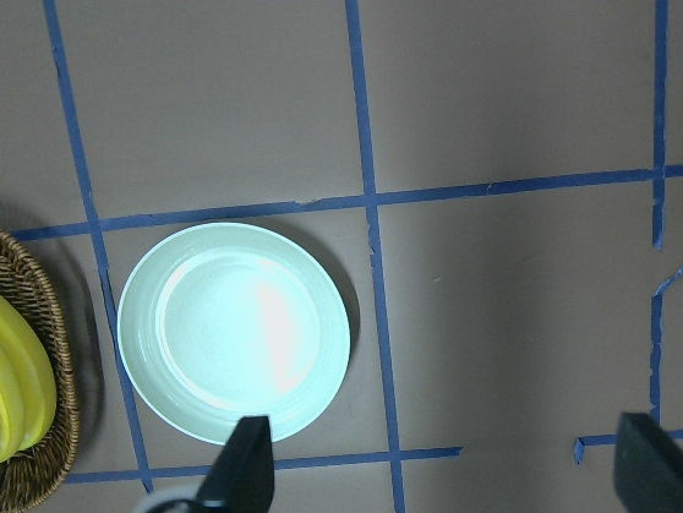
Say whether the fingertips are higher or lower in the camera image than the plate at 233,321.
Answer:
lower
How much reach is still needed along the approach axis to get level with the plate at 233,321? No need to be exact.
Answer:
33 centimeters
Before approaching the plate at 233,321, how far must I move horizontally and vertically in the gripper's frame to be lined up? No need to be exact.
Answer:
left: 17 centimeters, down: 6 centimeters
